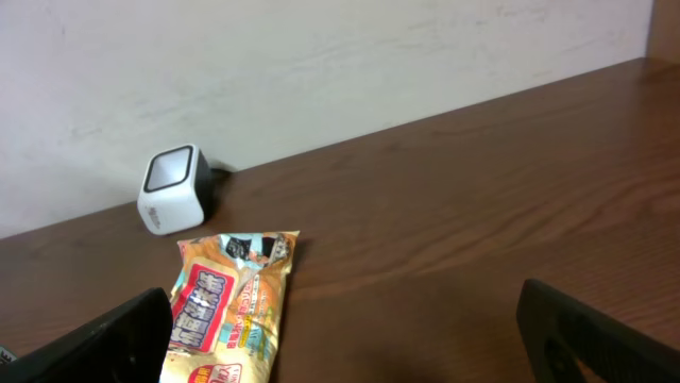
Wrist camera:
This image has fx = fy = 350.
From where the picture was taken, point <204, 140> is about 589 millimetres away.
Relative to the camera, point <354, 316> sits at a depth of 289 millimetres.
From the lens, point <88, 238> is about 556 millimetres away.
